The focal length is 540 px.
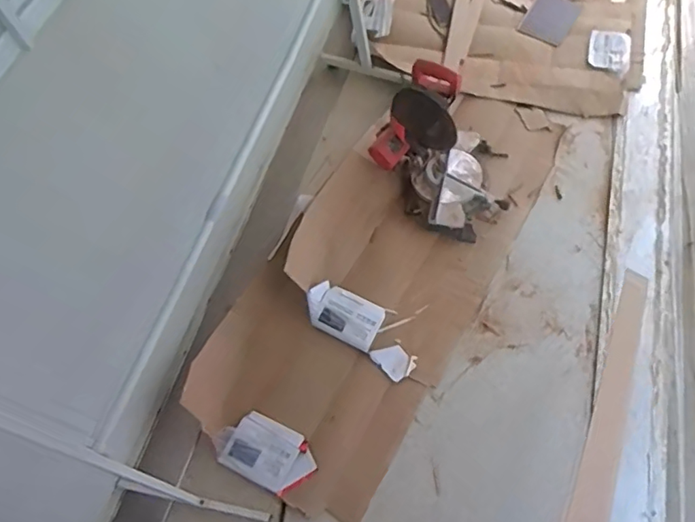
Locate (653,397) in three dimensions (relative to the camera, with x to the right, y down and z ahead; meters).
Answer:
(0.882, 0.394, 1.428)

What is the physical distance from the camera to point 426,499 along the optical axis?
142.1 cm

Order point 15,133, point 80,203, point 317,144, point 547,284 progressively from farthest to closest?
point 317,144, point 547,284, point 80,203, point 15,133

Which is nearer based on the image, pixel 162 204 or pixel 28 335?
pixel 28 335

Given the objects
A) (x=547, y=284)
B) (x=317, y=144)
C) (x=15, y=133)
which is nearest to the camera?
(x=15, y=133)

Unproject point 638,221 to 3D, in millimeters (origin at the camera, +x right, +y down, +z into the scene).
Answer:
(992, -135, 1719)

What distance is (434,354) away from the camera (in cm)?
161.4

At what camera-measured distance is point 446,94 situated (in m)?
1.609

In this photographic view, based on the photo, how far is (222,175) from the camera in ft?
4.436

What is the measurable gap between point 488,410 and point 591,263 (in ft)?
2.003

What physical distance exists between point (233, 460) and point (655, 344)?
1259mm

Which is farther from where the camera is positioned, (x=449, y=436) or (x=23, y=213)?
(x=449, y=436)

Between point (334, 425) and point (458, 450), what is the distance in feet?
1.184

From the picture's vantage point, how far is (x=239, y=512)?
1.449 metres

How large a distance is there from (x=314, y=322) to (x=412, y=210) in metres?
0.530

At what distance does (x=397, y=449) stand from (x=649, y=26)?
191.5cm

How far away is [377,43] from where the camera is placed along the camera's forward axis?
7.277ft

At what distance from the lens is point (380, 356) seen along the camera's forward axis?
1614 mm

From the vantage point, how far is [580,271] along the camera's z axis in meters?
1.683

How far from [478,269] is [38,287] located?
47.09 inches

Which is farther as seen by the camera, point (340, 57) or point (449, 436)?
point (340, 57)

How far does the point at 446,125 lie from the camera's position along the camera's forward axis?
169.6 centimetres

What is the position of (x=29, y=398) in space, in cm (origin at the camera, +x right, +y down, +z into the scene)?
(-57.1, 25.4, 105.1)
